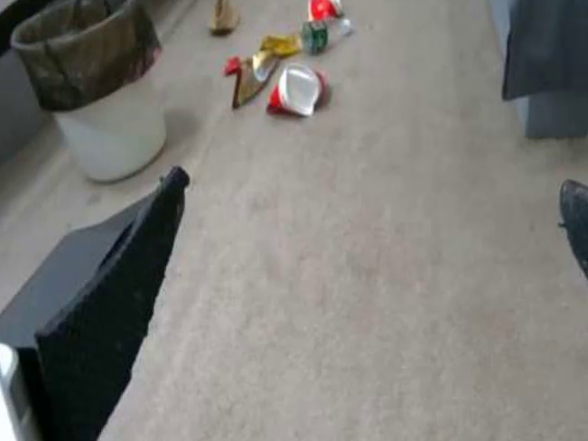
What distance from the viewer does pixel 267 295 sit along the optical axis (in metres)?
0.71

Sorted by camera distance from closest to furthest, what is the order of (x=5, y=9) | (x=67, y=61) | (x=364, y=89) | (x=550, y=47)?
(x=550, y=47), (x=67, y=61), (x=364, y=89), (x=5, y=9)

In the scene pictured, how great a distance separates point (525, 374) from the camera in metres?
0.52

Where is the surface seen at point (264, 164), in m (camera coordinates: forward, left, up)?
(0.939, 0.060, 0.088)

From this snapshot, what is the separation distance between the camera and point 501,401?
50.5 centimetres

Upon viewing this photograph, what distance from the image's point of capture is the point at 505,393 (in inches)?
20.06

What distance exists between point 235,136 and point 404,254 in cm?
50.2

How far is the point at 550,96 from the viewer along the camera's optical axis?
726 millimetres

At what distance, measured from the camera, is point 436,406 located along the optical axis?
52.4 cm

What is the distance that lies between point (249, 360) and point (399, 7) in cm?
99.6

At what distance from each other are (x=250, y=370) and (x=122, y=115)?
0.55 metres

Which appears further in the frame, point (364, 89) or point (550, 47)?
point (364, 89)

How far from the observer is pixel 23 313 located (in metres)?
0.08

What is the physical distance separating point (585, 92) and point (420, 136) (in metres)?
0.30

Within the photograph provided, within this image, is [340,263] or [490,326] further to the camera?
[340,263]

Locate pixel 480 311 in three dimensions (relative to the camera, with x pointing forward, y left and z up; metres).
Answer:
(0.588, -0.259, -0.095)

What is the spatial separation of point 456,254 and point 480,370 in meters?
0.17

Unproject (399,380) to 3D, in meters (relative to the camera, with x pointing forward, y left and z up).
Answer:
(0.559, -0.136, -0.154)

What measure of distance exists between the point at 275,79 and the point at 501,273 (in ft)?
2.44

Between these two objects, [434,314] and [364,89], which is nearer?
[434,314]

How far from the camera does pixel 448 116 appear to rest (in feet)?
2.94

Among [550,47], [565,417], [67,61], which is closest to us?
[565,417]

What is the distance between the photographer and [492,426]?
19.29 inches
